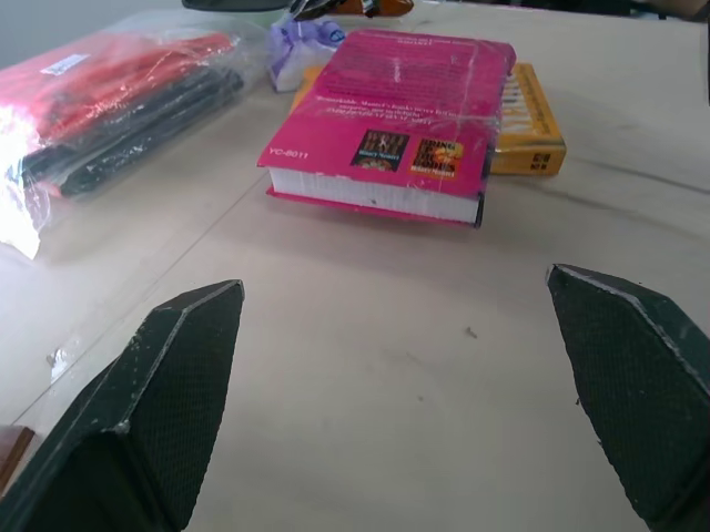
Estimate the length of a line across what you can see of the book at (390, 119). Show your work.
Physical span ~ 13.9 cm
Opposite edges: (301, 104), (494, 138)
Apparent span = sqrt((494 - 301)**2 + (138 - 104)**2) = 196 px
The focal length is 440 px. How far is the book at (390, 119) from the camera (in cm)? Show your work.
Depth = focal length * physical span / apparent span = 440 * 13.9 / 196 = 31.2 cm
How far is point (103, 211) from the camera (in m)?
0.343
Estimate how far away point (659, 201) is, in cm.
30.8
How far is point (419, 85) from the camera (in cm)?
33.1
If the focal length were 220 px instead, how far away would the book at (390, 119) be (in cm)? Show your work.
Depth = focal length * physical span / apparent span = 220 * 13.9 / 196 = 15.6 cm
